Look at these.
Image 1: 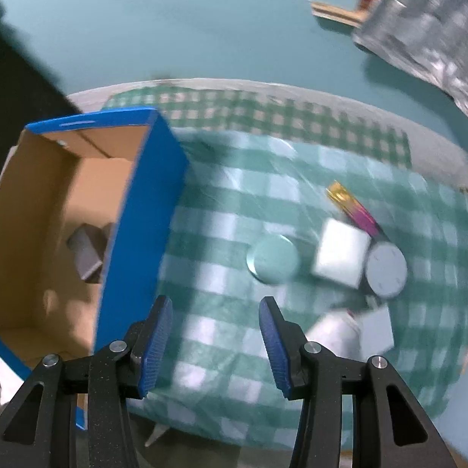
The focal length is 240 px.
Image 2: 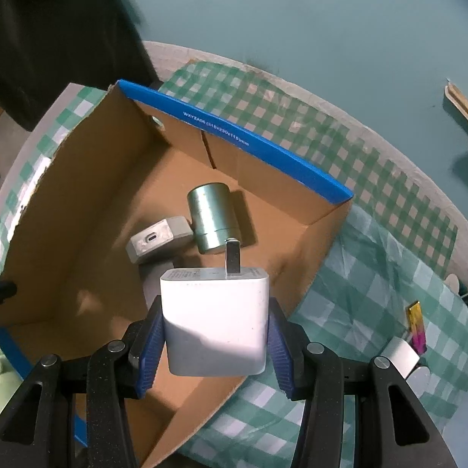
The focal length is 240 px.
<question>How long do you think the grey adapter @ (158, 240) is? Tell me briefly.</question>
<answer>around 2.6 in</answer>
